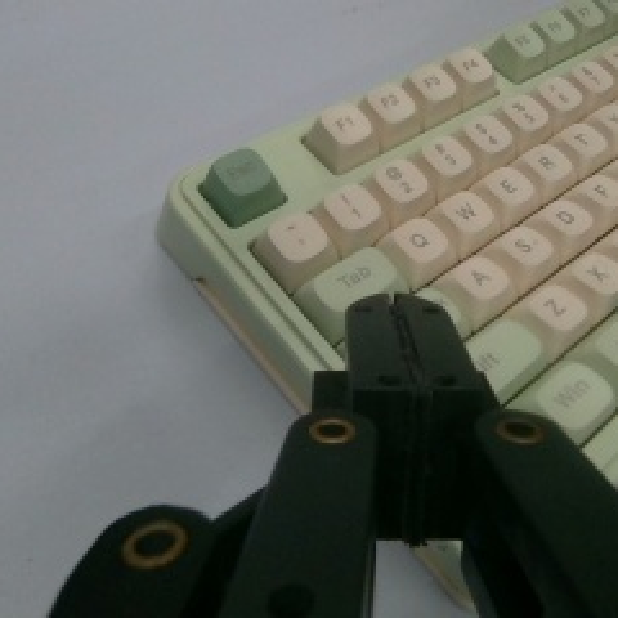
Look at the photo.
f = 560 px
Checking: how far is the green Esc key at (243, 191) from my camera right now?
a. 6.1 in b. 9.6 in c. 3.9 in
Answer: a. 6.1 in
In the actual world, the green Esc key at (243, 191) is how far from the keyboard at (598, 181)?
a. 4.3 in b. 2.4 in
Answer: a. 4.3 in
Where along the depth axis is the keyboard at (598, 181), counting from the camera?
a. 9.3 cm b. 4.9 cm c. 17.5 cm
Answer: c. 17.5 cm
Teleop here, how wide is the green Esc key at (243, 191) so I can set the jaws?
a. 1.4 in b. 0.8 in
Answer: b. 0.8 in
